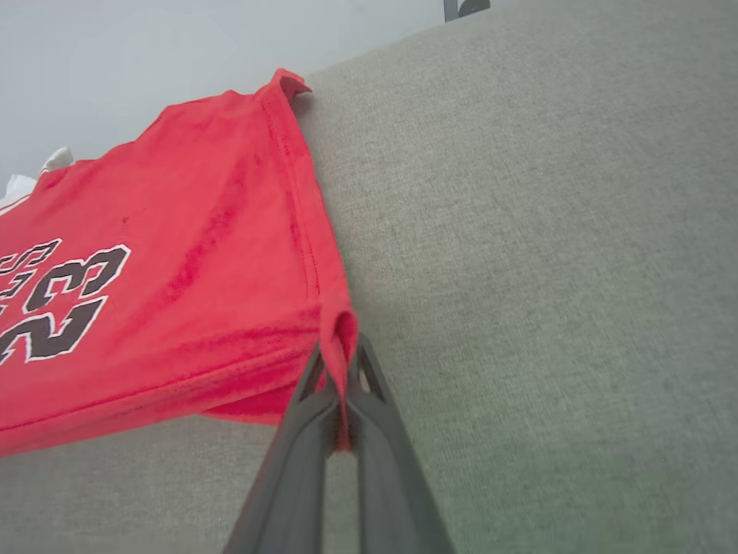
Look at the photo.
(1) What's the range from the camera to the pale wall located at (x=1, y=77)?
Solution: 416mm
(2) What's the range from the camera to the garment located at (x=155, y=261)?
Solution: 217mm
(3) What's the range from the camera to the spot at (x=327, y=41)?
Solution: 477mm
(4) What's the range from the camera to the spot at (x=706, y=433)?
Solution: 141mm
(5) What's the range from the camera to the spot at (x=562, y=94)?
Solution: 238mm
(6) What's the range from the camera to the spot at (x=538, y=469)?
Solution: 147mm
